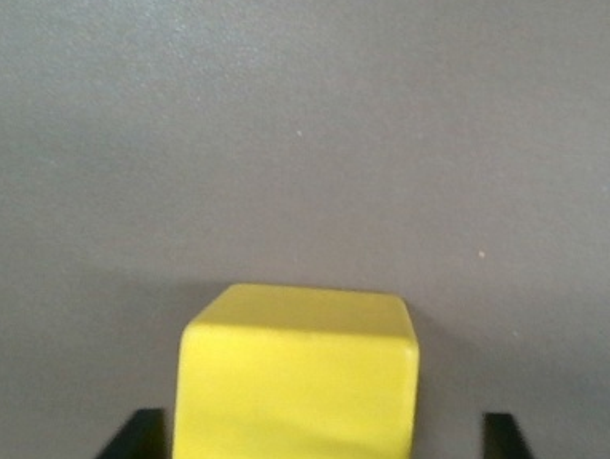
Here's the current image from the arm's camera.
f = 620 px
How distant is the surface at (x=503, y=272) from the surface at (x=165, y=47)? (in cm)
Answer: 11.4 cm
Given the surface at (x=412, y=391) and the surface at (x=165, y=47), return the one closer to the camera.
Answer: the surface at (x=412, y=391)
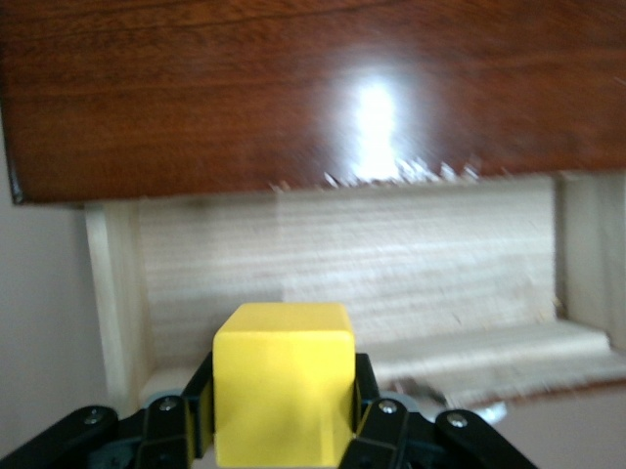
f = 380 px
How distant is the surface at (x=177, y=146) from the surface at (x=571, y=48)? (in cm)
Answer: 19.3 cm
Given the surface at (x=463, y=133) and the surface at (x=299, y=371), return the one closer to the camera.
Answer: the surface at (x=299, y=371)
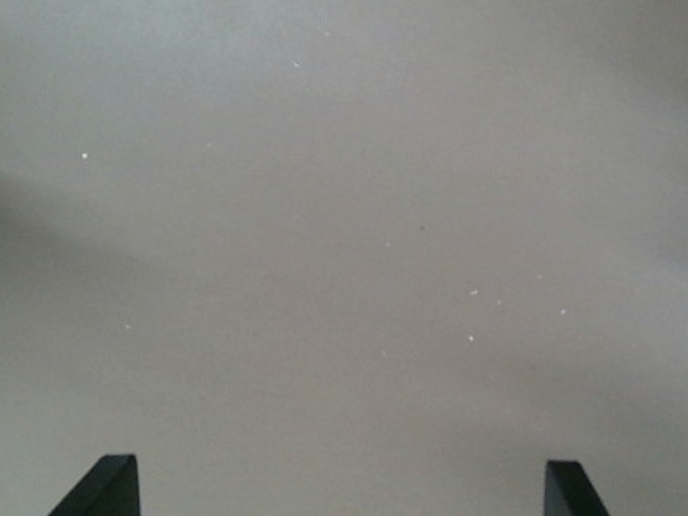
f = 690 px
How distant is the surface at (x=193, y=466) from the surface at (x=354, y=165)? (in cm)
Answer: 29.9 cm
